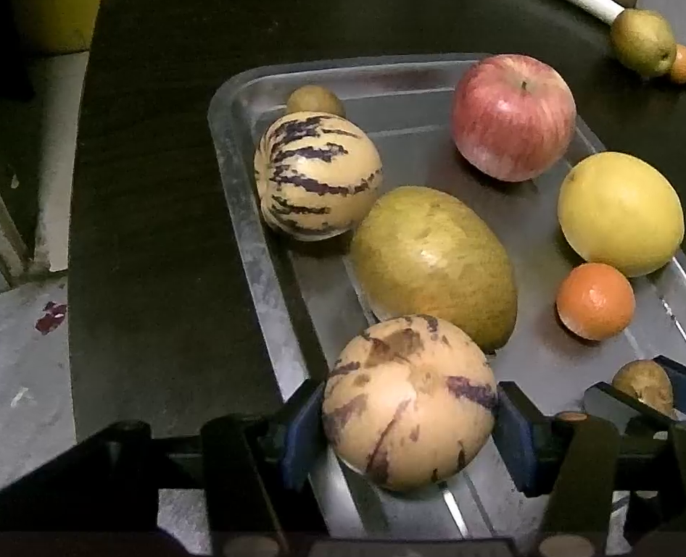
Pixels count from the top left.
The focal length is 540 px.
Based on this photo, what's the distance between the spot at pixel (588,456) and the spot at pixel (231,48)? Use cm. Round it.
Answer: 31
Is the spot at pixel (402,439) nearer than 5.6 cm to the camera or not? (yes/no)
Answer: No
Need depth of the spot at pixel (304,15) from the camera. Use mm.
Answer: 343
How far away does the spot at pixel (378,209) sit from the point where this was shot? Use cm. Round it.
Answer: 18
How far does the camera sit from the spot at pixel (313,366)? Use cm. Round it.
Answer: 20
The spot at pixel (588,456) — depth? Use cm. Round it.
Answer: 8
